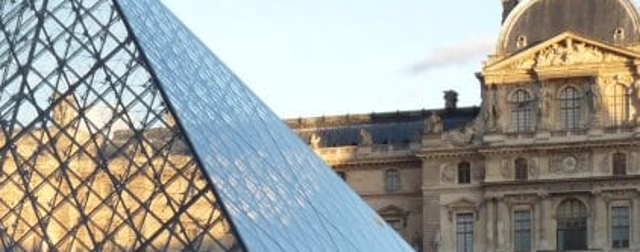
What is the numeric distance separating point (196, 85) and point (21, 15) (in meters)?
3.09

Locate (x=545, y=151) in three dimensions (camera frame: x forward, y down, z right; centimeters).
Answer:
(7994, 102, 904)

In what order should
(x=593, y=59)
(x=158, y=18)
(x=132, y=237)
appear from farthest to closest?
(x=593, y=59), (x=158, y=18), (x=132, y=237)

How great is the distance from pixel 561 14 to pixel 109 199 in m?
53.5

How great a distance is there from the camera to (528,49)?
7900 centimetres

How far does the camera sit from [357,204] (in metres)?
35.9

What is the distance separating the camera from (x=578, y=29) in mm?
79831

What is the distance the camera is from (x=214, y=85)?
32851 millimetres

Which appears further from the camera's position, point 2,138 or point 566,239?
point 566,239

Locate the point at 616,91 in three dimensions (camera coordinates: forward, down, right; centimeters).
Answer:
(7880, -133, 1169)

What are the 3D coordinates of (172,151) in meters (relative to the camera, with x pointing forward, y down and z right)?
(28.56, 0.36, -2.16)

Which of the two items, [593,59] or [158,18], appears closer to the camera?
[158,18]

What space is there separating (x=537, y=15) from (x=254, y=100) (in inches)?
1831

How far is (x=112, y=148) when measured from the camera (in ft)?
95.0

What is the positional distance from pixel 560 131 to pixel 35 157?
5222cm

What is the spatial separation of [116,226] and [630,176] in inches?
2093

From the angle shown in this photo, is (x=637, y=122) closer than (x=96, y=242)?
No

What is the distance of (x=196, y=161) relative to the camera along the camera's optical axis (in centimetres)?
2815

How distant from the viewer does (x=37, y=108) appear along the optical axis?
29780 millimetres

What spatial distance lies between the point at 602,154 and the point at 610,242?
3.55m

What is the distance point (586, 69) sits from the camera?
7860 centimetres

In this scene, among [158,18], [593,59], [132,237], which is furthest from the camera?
[593,59]

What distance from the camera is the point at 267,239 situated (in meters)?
27.8
